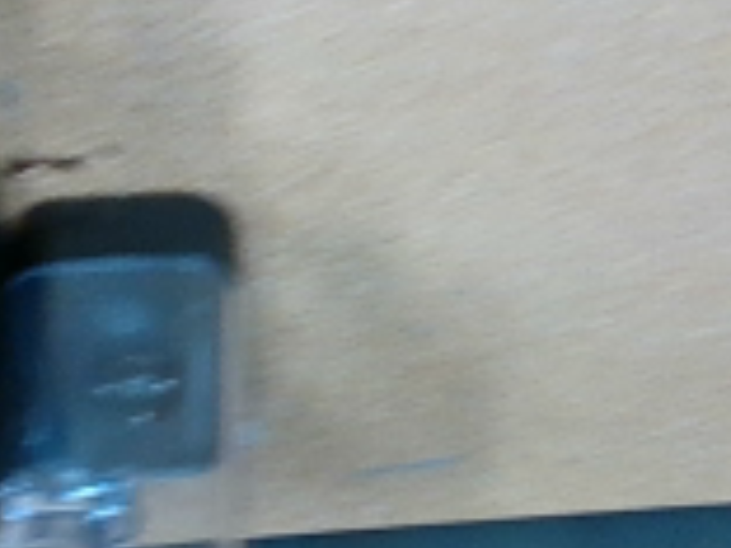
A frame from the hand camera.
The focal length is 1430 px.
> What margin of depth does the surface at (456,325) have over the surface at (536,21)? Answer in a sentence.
Compared with the surface at (536,21), the surface at (456,325) is farther from the lens by 0.099m.
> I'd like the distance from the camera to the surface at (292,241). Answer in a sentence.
From the lens, the surface at (292,241) is about 0.494m away.
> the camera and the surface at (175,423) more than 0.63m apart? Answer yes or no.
No
